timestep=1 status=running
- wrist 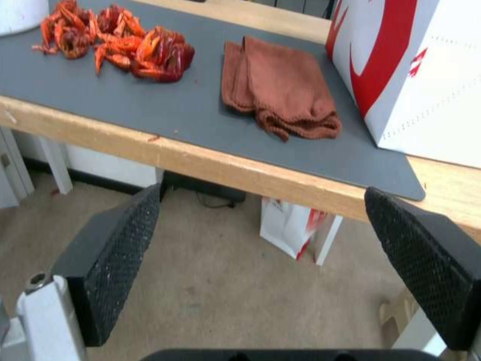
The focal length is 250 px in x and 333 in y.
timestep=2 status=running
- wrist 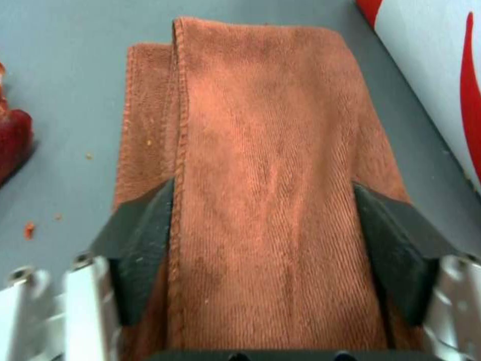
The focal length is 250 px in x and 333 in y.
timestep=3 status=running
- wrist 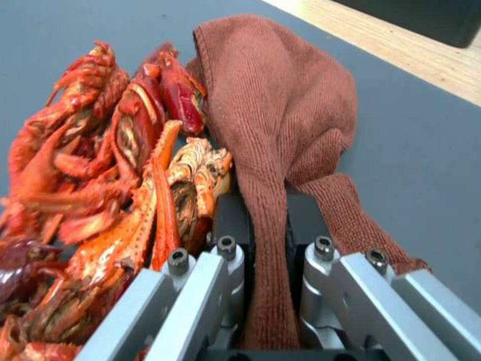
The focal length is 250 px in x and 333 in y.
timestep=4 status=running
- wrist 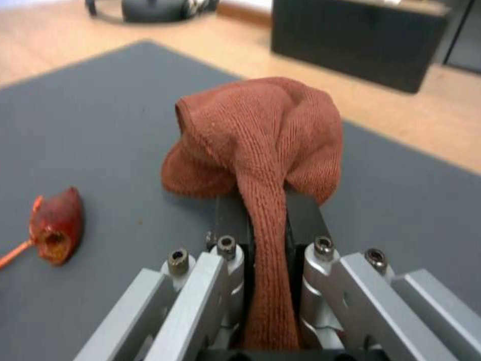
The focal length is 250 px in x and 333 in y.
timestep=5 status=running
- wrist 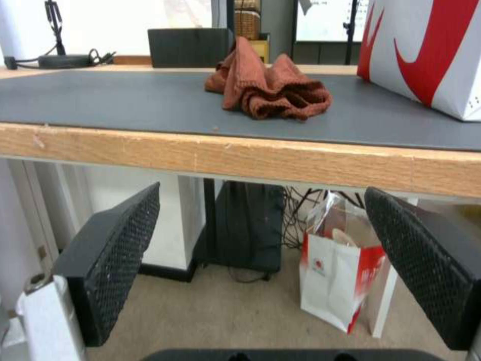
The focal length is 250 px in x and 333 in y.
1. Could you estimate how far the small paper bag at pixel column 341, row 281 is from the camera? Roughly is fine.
About 92 cm.
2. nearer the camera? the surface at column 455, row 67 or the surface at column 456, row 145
That would be the surface at column 456, row 145.
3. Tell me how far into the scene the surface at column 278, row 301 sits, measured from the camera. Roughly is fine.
Somewhere near 104 cm.
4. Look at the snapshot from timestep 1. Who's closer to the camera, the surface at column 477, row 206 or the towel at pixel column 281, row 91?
Going with the surface at column 477, row 206.
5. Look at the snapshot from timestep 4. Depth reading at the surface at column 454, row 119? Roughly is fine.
Around 31 cm.
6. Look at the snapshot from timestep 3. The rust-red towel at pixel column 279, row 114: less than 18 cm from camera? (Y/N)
Y
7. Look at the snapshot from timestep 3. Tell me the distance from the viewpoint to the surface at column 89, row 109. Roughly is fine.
That's 15 cm.
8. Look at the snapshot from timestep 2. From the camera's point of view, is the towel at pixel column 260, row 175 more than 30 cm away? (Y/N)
N
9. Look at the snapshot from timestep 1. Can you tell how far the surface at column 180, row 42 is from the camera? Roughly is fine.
Around 34 cm.
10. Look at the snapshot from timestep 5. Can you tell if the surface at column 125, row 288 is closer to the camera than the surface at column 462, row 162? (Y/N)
Y
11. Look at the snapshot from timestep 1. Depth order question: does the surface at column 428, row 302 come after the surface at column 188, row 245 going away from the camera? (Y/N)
N
